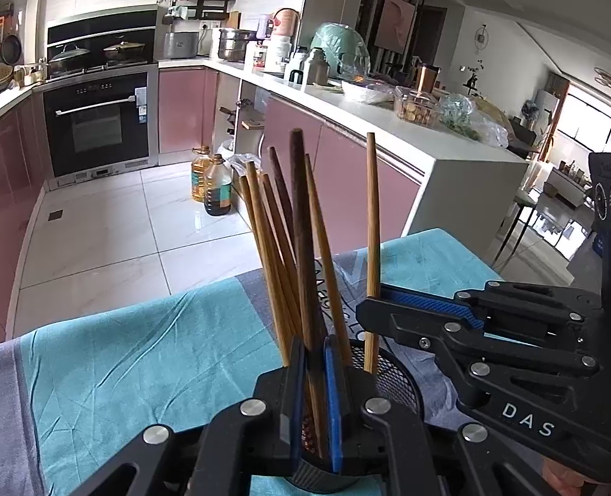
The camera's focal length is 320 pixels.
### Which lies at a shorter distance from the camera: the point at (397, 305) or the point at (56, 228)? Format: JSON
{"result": "point at (397, 305)"}

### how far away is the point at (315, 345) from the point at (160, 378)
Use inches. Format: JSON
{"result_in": 7.8}

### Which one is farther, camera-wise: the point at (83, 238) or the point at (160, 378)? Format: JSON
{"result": "point at (83, 238)"}

